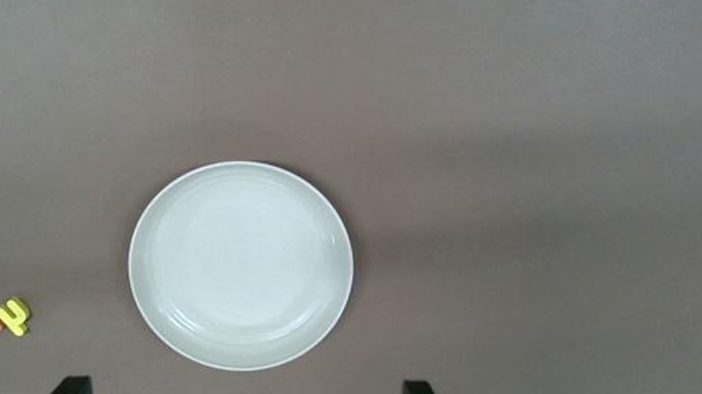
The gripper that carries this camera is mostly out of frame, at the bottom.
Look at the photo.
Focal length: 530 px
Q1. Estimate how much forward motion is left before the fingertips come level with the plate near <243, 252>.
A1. 31.6 centimeters

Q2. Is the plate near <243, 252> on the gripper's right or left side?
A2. left

